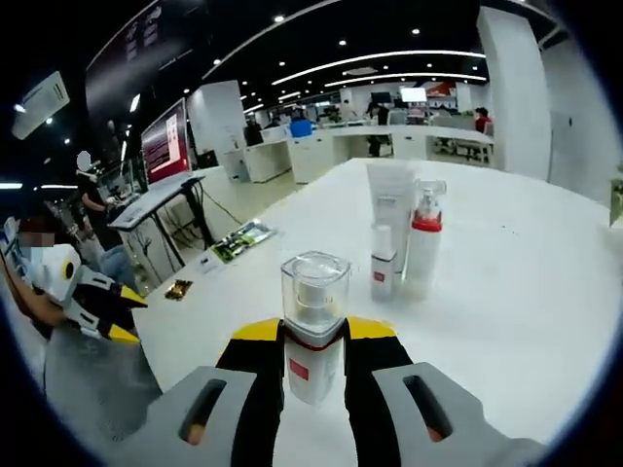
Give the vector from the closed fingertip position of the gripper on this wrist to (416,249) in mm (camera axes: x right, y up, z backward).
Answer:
(107, 32, -88)

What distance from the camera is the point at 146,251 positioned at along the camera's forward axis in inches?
25.71

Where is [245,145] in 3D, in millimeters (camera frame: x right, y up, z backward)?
(-1338, 1670, -3690)

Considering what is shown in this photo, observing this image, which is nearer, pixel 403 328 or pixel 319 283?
pixel 319 283

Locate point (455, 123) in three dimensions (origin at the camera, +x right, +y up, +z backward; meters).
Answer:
(2.790, 2.102, -2.937)

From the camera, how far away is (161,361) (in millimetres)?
213

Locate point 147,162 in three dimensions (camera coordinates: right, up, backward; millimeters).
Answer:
(-638, 257, -570)

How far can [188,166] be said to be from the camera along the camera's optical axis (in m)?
0.48

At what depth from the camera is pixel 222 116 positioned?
3.81m

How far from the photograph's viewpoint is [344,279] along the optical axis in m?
0.09

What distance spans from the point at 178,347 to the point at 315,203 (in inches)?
20.37

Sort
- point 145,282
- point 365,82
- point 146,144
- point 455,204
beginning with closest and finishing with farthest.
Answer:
1. point 455,204
2. point 146,144
3. point 145,282
4. point 365,82

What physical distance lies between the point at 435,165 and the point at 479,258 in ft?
2.10

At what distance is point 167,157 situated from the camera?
0.51 metres

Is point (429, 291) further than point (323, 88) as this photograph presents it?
No

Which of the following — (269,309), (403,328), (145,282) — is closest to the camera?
(403,328)

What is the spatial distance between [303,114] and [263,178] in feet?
8.52

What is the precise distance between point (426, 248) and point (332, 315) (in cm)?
17.1

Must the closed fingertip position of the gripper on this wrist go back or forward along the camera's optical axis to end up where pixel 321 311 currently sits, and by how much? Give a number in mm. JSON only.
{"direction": "back", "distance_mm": 40}

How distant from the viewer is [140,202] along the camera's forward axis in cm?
45.5

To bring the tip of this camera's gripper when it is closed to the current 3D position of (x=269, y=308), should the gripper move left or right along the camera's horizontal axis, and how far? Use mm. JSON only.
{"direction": "left", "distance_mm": 81}

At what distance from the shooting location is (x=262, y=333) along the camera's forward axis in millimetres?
86

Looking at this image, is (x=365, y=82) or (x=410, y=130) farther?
(x=365, y=82)

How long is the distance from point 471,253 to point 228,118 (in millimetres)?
4987

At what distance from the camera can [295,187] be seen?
3.11 m

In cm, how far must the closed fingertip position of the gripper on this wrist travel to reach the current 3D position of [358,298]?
18.0

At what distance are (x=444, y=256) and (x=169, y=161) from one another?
30.04 inches
